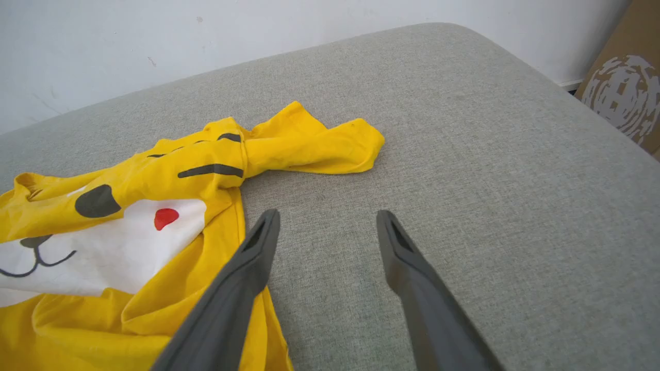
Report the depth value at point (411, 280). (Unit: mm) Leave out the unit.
80
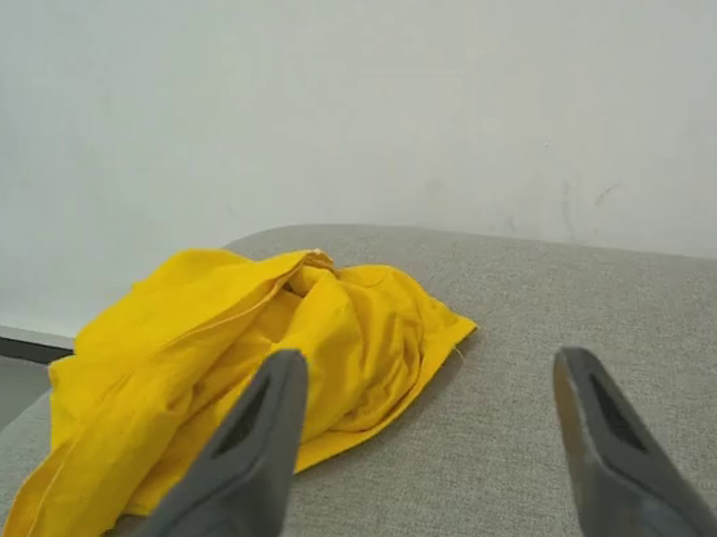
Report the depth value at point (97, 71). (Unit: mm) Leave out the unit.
778
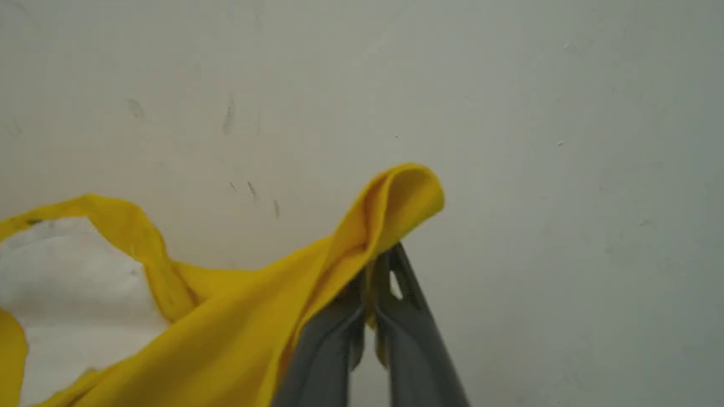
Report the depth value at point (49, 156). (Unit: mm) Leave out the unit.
302
